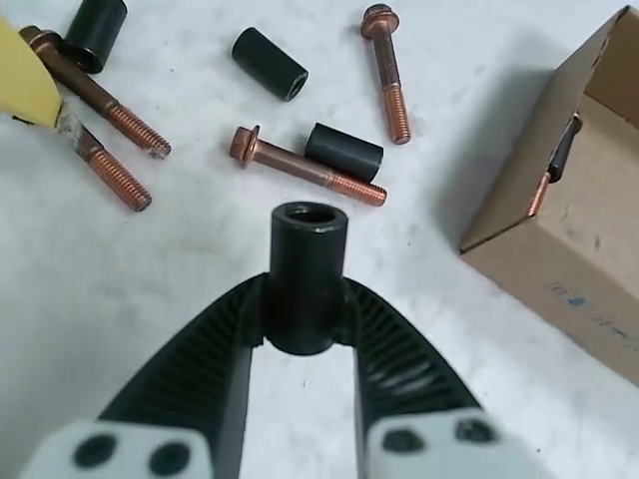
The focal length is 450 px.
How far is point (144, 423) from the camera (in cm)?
8.0
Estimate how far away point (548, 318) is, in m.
0.20
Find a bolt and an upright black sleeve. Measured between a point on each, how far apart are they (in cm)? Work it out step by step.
Bolt: pixel (304, 169), depth ≈ 19.7 cm
Upright black sleeve: pixel (306, 268), depth ≈ 11.3 cm
Difference across the image ≈ 3.9 cm
Depth difference = 19.7 - 11.3 = 8.4 cm
Total distance = √(difference across the image² + depth difference²) = √(3.9² + 8.4²) = 9.3 cm
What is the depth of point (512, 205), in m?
0.18
